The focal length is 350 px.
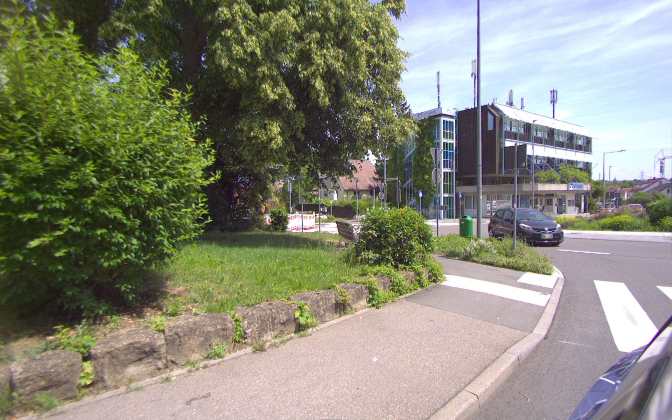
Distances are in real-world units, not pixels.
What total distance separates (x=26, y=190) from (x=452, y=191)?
45302 mm

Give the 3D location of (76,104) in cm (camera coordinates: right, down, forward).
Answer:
(-232, -89, 316)

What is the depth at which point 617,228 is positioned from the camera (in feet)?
60.9

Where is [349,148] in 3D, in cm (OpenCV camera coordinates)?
(44, -138, 877)

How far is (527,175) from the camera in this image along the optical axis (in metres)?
48.2

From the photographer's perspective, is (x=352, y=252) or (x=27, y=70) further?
(x=352, y=252)

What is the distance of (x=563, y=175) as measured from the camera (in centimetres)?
4356

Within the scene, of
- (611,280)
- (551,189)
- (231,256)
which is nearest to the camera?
(231,256)

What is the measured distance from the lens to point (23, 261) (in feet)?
9.29

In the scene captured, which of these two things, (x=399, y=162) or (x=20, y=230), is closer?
(x=20, y=230)

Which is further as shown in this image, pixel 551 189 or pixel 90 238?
pixel 551 189

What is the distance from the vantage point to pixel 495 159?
138 feet

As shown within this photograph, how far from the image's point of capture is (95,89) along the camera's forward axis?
10.8 ft

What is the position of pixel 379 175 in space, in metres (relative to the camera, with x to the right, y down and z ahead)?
(9.10, -5.63, 66.29)

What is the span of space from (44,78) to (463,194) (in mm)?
47415

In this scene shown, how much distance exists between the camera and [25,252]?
273 centimetres

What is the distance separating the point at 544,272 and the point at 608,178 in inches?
2781

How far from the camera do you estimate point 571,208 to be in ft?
152

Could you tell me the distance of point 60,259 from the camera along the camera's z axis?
296 cm

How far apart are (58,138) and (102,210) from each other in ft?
2.24

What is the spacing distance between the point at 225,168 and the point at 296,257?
10.7 m

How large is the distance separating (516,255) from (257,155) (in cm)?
689

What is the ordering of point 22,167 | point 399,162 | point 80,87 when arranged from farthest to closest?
point 399,162 → point 80,87 → point 22,167
